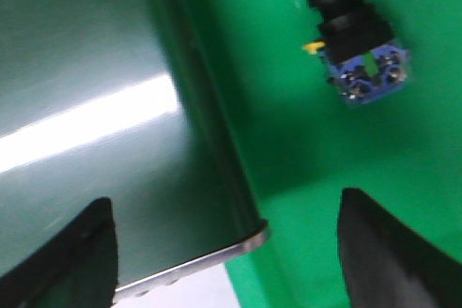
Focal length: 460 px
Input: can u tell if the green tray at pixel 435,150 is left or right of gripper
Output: right
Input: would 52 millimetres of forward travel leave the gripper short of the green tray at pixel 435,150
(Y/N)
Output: Y
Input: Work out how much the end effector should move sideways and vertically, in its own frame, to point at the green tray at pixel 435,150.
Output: right 111 millimetres / down 41 millimetres
